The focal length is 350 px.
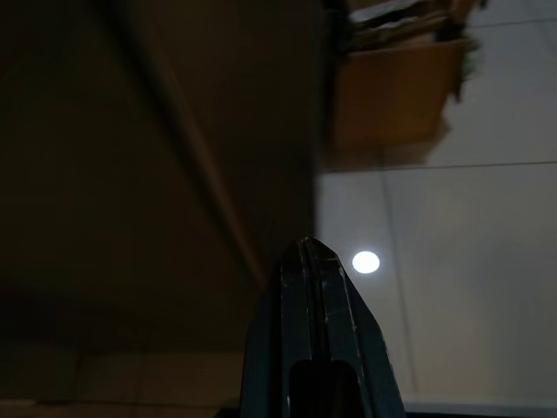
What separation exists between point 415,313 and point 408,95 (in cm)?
51.3

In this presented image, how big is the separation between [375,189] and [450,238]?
219mm

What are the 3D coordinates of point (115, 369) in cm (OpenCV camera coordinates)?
(-40.0, 38.6, 83.5)

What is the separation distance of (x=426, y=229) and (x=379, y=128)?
0.291 m

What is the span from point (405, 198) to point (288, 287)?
2.905 ft

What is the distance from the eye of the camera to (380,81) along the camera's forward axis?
2.693 ft

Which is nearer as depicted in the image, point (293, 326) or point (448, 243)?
point (293, 326)

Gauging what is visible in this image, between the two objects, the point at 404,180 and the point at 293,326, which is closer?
the point at 293,326

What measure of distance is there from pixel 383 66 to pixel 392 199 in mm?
327

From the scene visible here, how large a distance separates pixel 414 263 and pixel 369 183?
24.3cm

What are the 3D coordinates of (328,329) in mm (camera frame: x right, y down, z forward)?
(10, 25, 72)

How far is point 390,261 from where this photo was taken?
2.738 feet

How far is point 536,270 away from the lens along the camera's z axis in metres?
0.786

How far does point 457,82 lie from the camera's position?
0.831 meters

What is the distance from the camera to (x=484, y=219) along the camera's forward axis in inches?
33.34

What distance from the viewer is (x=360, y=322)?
7.5 cm

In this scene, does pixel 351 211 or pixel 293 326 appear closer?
pixel 293 326

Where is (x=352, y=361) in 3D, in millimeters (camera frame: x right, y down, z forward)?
(14, 29, 67)

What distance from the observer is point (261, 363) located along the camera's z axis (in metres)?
0.069

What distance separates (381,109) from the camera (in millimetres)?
872

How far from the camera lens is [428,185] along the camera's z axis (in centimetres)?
91.0
